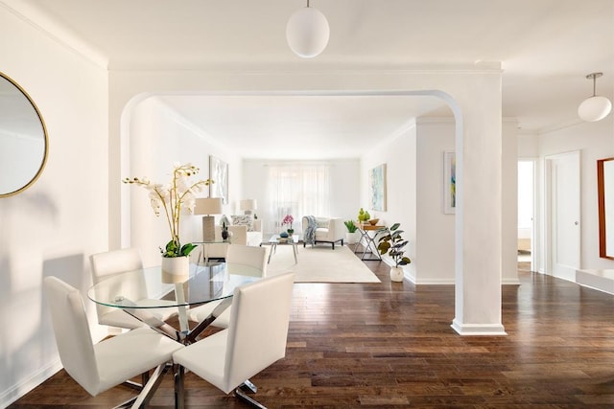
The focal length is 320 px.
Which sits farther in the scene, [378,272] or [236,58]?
[378,272]

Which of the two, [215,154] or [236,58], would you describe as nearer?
[236,58]

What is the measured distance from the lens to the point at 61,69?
239 cm

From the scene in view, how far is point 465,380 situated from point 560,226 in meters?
4.37

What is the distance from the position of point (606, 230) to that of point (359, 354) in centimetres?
420

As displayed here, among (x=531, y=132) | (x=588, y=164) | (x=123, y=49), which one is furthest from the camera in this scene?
(x=531, y=132)

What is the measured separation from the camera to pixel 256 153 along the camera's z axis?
8430 millimetres

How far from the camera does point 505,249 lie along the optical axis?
4.83 m

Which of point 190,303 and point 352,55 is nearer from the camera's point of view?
point 190,303

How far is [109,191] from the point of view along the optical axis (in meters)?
2.89

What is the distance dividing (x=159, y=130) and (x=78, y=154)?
1.57m

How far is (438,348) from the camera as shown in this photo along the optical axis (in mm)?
2734

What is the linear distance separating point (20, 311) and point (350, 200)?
8.18 m

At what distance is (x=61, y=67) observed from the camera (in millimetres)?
2393

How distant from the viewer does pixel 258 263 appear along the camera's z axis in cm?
268

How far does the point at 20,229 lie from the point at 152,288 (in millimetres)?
911

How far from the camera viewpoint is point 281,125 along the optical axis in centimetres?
526

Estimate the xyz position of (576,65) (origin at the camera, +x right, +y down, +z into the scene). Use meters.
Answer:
(2.51, -1.30, 2.99)

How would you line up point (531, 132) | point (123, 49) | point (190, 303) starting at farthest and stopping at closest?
point (531, 132)
point (123, 49)
point (190, 303)

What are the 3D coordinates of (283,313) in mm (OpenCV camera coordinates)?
(-125, 581, 1700)

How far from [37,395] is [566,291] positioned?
5.84 m

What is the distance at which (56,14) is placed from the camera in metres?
2.17

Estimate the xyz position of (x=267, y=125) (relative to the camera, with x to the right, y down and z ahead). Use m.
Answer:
(-0.65, -1.29, 5.26)
